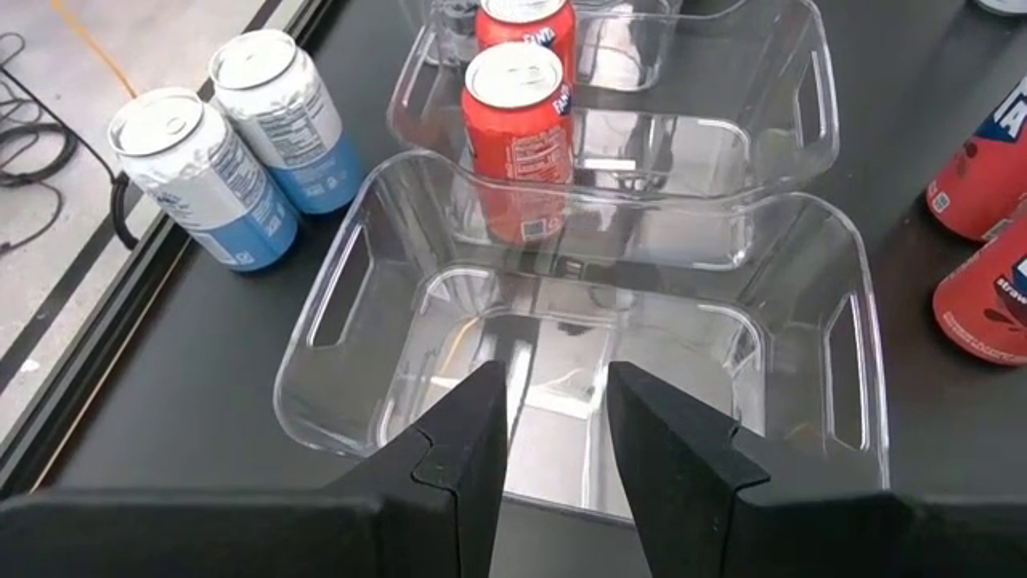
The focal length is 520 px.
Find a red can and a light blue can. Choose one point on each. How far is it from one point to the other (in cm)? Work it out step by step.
Red can: pixel (979, 190), depth ≈ 32.7 cm
Light blue can: pixel (273, 97), depth ≈ 31.5 cm
Difference across the image ≈ 44.6 cm
Depth difference = 32.7 - 31.5 = 1.2 cm
Total distance = √(difference across the image² + depth difference²) = √(44.6² + 1.2²) = 44.6 cm
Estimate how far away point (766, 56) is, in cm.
40.1
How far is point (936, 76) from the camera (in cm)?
43.7
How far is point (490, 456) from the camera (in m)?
0.082
